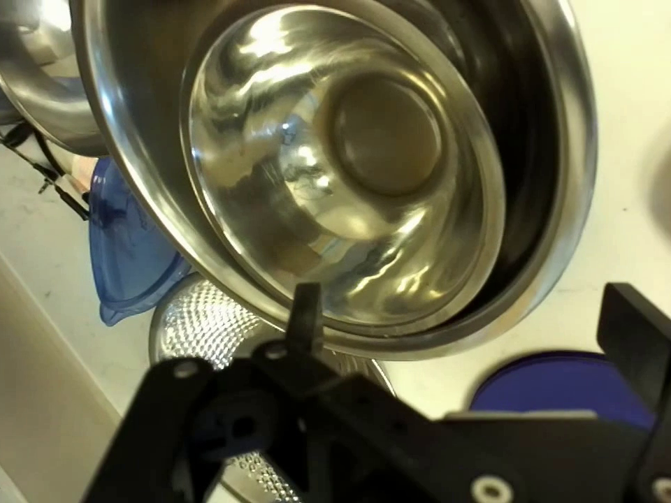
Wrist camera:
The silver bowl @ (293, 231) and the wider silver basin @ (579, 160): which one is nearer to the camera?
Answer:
wider silver basin
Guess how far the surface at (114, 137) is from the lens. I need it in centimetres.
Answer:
36.8
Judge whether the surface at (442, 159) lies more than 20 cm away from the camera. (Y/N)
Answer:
Y.
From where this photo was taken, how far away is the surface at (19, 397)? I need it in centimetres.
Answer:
45.7
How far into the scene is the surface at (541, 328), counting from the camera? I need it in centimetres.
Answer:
36.4
